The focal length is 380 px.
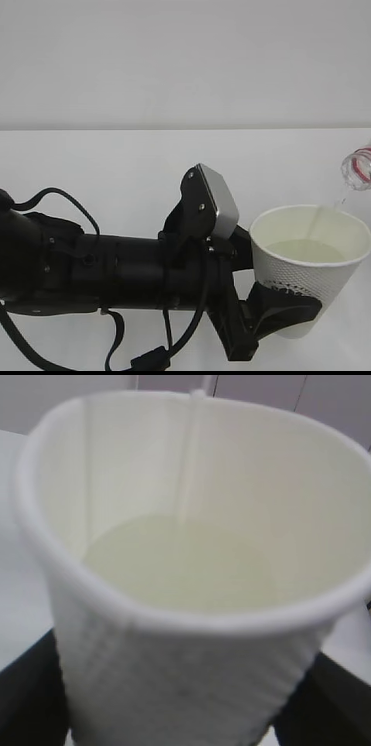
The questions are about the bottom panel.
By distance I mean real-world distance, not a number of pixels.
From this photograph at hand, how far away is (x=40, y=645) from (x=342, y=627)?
0.270 metres

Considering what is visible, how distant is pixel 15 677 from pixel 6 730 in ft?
0.058

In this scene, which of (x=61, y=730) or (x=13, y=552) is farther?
(x=13, y=552)

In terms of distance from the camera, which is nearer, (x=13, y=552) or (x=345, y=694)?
(x=345, y=694)

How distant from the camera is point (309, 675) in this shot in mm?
89

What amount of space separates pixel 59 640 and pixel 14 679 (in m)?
0.019

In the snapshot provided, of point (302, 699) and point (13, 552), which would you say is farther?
point (13, 552)

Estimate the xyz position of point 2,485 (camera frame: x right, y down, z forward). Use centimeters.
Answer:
(-18.4, -7.6, 37.2)

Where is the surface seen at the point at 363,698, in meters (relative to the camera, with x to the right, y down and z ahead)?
(0.035, 0.027, 0.079)

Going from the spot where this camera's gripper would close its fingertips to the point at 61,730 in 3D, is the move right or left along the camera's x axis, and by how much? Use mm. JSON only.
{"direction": "left", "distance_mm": 28}

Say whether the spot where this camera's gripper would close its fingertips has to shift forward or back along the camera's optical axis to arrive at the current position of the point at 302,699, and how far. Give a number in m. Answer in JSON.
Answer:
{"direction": "back", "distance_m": 0.028}

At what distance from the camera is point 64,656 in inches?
3.84

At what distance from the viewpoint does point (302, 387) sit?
1.340 m

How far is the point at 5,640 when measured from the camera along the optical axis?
0.240m

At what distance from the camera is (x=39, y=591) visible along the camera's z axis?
0.277 meters

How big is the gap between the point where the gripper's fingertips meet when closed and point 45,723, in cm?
4.4

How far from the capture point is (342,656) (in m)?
0.289

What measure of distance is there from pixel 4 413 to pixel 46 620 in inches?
15.01

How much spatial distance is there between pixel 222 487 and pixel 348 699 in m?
0.066

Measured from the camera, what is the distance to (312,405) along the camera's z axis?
4.499 ft

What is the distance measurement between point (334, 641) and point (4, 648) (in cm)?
23.5

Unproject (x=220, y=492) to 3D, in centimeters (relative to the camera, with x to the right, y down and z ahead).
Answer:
(1.1, -2.1, 11.8)

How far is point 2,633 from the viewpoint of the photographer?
0.244 meters

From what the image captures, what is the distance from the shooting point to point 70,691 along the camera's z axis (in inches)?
4.04

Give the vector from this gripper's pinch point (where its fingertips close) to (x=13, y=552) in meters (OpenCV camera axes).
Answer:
(-0.135, -0.034, 0.181)
